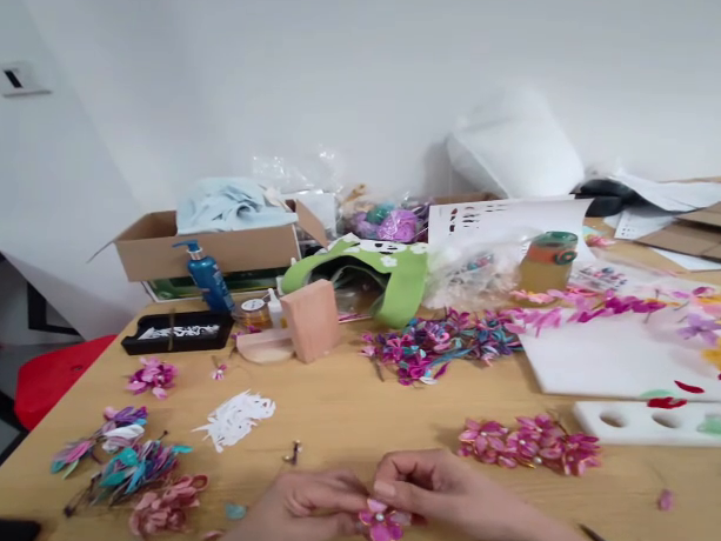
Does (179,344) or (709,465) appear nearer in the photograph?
(709,465)

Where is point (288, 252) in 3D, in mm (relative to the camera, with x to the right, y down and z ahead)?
(-133, -42, 670)

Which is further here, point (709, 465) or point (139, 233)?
point (139, 233)

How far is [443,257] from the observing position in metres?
0.614

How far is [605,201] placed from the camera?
1011 millimetres

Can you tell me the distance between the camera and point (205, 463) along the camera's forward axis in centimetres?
37.5

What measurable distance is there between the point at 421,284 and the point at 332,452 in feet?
1.081

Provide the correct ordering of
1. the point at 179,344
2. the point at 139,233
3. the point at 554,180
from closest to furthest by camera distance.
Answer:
the point at 179,344, the point at 139,233, the point at 554,180

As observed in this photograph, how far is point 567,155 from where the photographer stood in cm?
105.5

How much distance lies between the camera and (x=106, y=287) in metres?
1.302

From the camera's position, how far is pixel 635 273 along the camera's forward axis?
708 mm

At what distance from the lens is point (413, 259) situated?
2.131 feet

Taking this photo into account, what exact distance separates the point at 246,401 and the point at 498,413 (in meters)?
0.314

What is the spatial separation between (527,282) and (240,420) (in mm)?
507

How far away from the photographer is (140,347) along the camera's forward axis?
0.564 meters

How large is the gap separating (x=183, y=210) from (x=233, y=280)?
219 mm

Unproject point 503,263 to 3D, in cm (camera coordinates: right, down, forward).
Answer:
(23.3, -1.1, 63.2)

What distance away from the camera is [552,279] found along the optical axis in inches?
24.42

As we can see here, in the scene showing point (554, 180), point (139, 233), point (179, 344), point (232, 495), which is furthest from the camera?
point (554, 180)

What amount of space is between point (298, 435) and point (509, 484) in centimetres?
22.7

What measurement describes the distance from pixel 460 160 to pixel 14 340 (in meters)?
2.389

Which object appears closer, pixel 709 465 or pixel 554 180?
pixel 709 465

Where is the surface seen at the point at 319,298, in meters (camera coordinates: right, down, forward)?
(-0.055, 0.050, 0.479)
